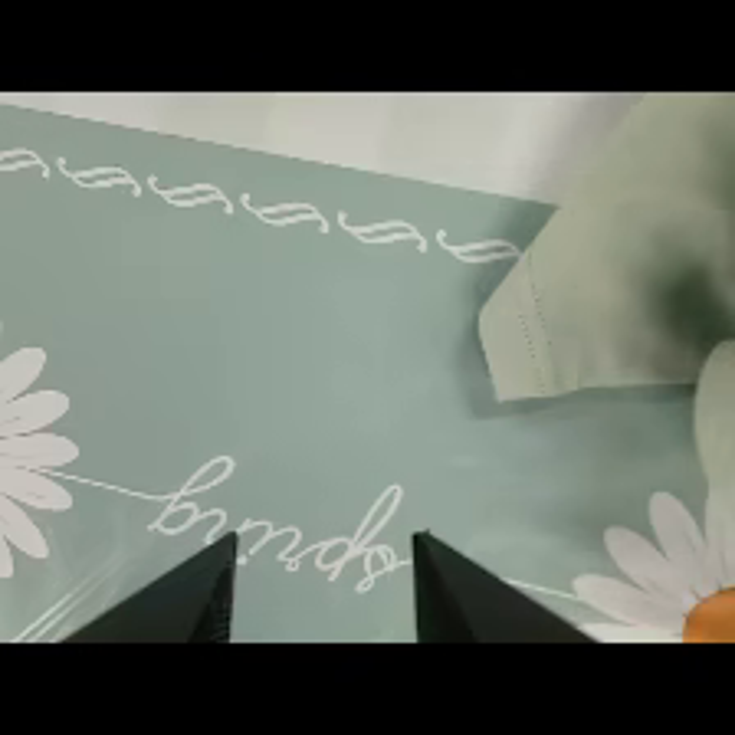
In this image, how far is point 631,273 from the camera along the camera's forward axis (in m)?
0.248

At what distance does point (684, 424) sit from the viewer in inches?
10.00

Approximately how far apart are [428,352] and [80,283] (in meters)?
0.130

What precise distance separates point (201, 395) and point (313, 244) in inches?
2.71

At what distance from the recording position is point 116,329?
0.280 metres

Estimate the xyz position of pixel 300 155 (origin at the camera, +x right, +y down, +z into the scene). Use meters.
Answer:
(-0.006, -0.087, 0.259)

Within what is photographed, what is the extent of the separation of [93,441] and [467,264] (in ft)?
0.505

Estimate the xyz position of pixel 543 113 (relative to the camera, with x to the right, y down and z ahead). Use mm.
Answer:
(73, -97, 246)

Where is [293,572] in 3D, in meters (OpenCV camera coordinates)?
(-0.010, 0.062, 0.287)

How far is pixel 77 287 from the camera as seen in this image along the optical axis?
11.00 inches

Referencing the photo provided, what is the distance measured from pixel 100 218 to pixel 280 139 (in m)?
0.072

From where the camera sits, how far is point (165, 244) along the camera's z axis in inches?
10.70

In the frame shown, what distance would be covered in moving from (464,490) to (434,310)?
0.066 meters

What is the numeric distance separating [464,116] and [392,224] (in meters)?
0.042

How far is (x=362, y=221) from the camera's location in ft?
0.849

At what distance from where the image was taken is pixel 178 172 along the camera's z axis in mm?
267

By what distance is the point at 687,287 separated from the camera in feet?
0.807

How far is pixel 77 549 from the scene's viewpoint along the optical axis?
0.298 metres
